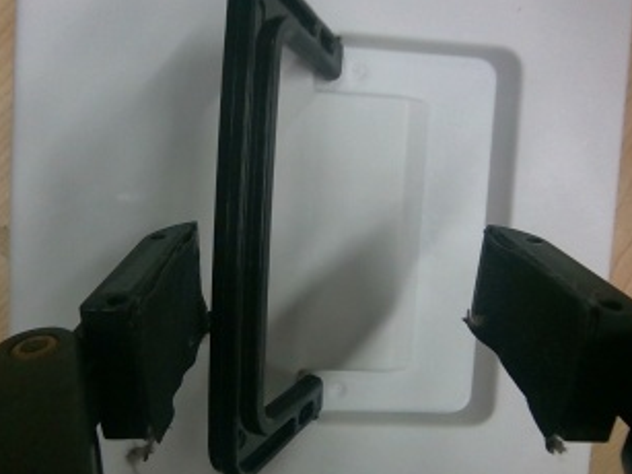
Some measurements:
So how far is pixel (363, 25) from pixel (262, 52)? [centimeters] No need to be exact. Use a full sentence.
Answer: The actual distance between pixel (363, 25) and pixel (262, 52) is close to 6 centimetres.
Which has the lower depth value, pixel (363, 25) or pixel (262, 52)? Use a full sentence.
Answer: Of pixel (363, 25) and pixel (262, 52), the camera is closer to pixel (262, 52).
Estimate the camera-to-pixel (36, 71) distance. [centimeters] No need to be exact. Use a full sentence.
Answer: The camera is separated from pixel (36, 71) by 11 centimetres.
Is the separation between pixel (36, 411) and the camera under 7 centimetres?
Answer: yes
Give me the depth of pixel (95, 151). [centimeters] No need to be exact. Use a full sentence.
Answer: Along the camera's viewing axis, pixel (95, 151) is 11 centimetres out.
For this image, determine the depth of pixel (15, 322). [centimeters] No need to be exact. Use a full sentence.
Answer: The distance from the camera to pixel (15, 322) is 11 centimetres.
